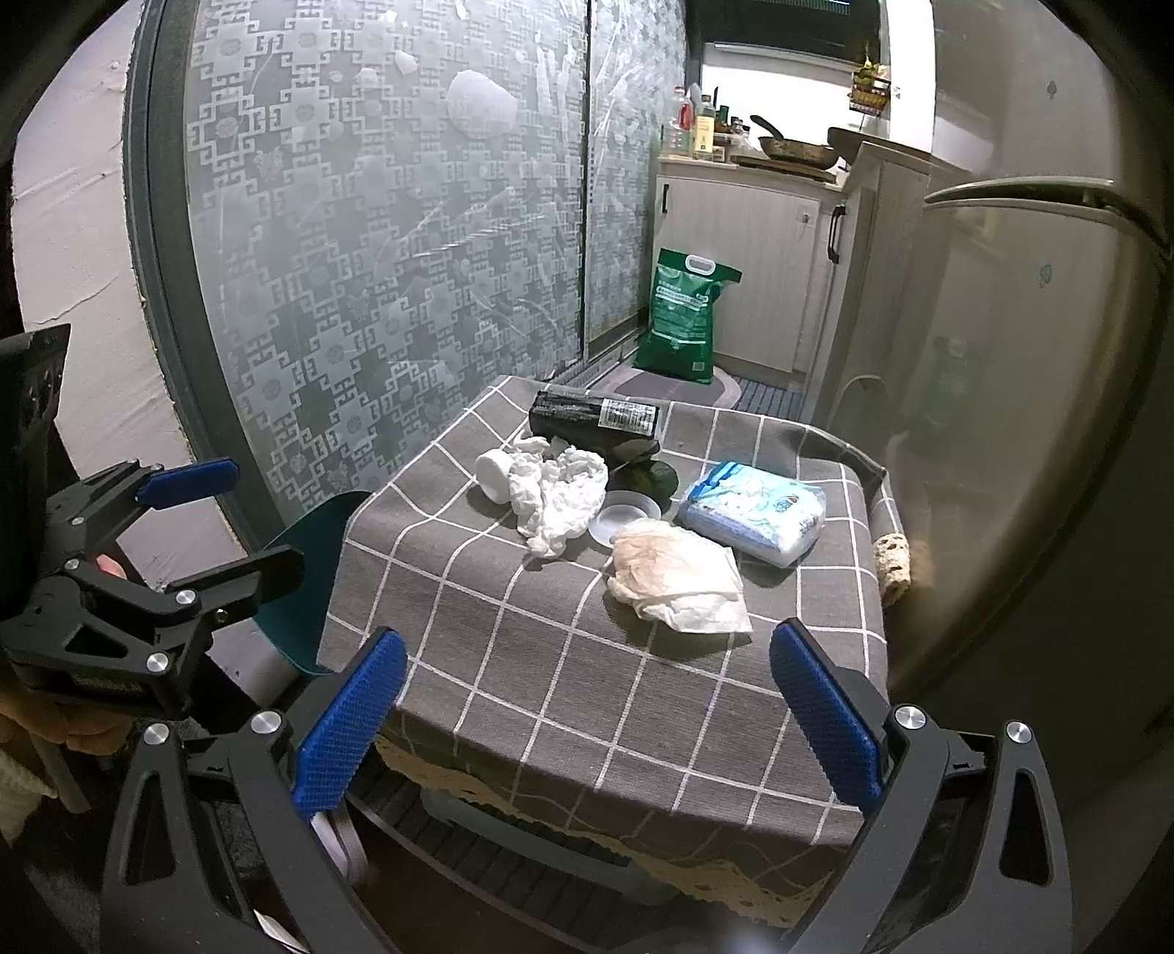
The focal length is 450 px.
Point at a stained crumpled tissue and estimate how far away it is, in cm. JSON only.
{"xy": [676, 577], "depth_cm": 17.9}
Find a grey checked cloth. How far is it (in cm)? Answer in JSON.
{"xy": [588, 676], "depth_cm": 17.5}
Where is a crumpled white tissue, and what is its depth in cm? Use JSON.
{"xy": [558, 489], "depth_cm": 22.5}
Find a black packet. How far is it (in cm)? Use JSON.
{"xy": [595, 419], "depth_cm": 24.9}
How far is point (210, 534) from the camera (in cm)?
40.0
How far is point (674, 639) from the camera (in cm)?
17.4
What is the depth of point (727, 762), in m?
0.150
